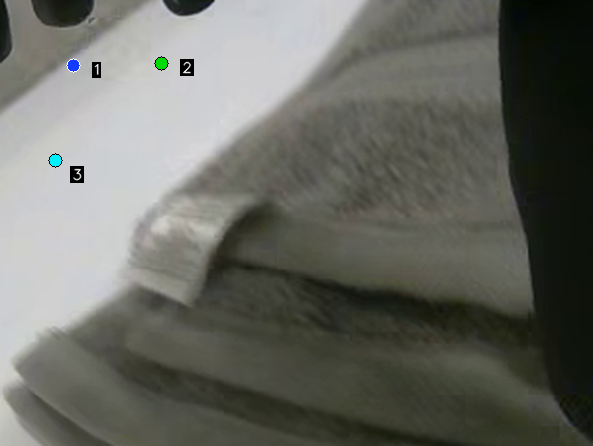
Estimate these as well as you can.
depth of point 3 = 54.3 cm
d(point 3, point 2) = 12.5 cm
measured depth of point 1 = 67.0 cm
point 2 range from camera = 61.4 cm
